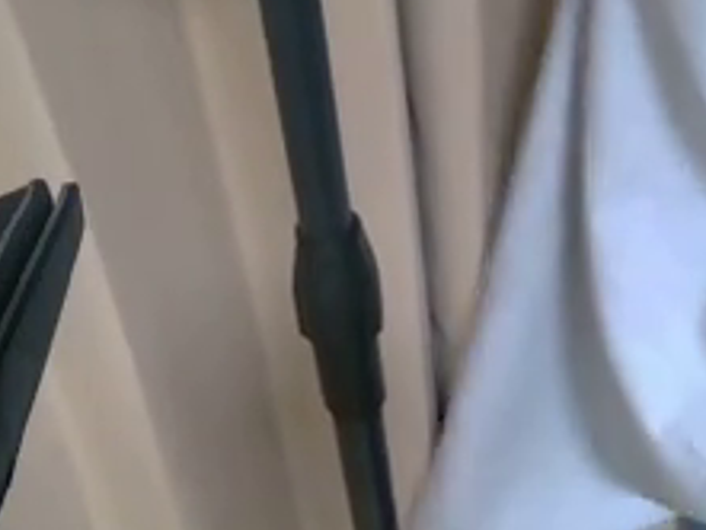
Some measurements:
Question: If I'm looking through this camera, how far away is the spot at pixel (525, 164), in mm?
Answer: 716

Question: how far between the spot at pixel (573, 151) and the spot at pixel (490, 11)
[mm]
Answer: 120

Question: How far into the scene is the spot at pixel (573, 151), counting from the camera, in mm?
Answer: 706

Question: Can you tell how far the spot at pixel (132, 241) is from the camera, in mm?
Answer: 689

